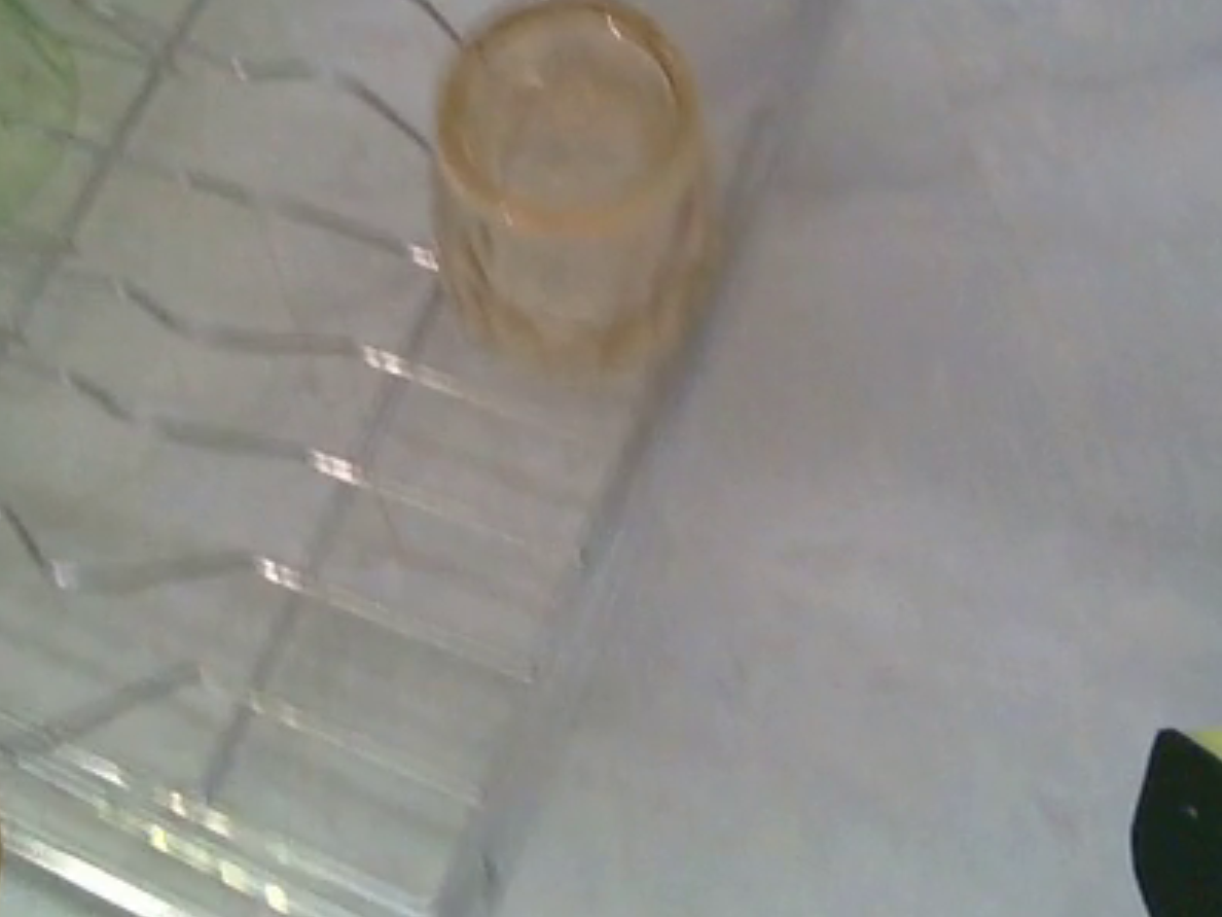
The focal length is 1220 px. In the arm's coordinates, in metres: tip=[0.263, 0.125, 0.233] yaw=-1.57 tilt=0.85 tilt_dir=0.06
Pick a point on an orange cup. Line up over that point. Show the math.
Orange cup: pixel (566, 177)
Going straight down, the gripper lands at: (628, 826)
Offset right in the image ≈ -0.007 m
Offset up in the image ≈ 0.122 m
Image right, in the arm's axes = (cos(yaw), sin(yaw)) = (cos(-1.57), sin(-1.57)) = (0.001, -1.000)
Image up, in the arm's axes = (-sin(yaw), cos(yaw)) = (1.000, 0.001)
Move = offset right × image right + offset up × image up = -0.007 × (0.001, -1.000) + 0.122 × (1.000, 0.001) = (0.122, 0.007) m
New position = tip + move = (0.263, 0.125) + (0.122, 0.007) = (0.385, 0.132) m
Distance to move = √(0.122² + 0.007²) = 0.122 m
Lined up before the move (within 0.02 m)? 0.122 ≥ 0.02, so no
